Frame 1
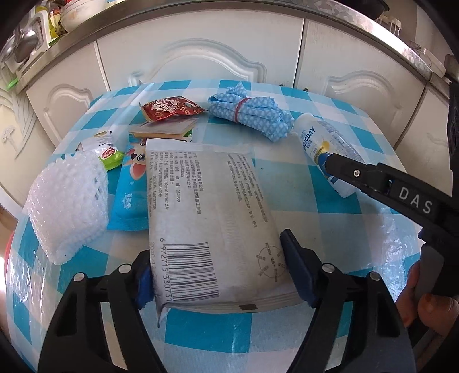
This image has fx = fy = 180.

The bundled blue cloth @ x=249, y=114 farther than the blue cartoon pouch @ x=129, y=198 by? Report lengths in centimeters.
4.9

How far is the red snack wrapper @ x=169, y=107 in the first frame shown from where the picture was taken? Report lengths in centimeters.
18.6

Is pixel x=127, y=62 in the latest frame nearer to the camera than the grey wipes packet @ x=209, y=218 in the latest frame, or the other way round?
grey wipes packet @ x=209, y=218 in the latest frame

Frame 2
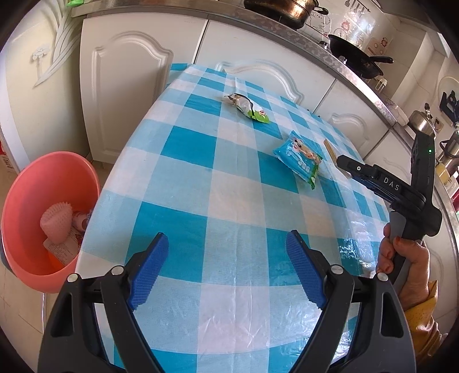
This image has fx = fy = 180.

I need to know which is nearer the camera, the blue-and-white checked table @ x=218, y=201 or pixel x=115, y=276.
pixel x=115, y=276

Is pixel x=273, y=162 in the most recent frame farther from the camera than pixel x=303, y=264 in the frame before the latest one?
Yes

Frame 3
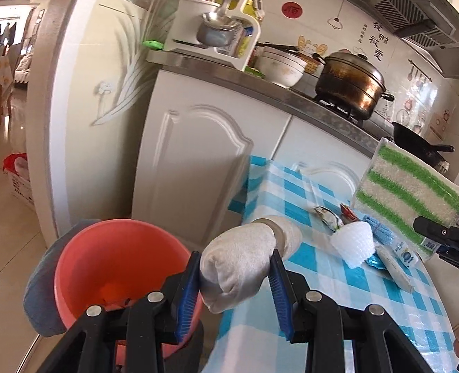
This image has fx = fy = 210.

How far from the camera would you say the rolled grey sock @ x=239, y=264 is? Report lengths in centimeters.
8.8

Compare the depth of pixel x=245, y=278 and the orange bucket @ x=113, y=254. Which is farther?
orange bucket @ x=113, y=254

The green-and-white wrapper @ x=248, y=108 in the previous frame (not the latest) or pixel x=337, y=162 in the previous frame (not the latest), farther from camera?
green-and-white wrapper @ x=248, y=108 in the previous frame (not the latest)

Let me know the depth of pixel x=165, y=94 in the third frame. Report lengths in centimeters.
56.9

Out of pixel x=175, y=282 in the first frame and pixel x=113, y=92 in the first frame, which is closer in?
pixel x=175, y=282 in the first frame

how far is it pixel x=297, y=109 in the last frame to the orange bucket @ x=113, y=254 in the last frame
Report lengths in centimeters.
52.9

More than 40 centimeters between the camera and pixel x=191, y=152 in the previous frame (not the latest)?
No

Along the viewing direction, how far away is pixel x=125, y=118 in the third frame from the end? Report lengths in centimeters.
22.1

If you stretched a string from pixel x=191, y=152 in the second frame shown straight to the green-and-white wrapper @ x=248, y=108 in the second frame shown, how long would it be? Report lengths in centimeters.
14.0

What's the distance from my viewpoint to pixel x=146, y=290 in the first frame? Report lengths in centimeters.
6.8

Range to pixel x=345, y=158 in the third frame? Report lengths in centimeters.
55.1

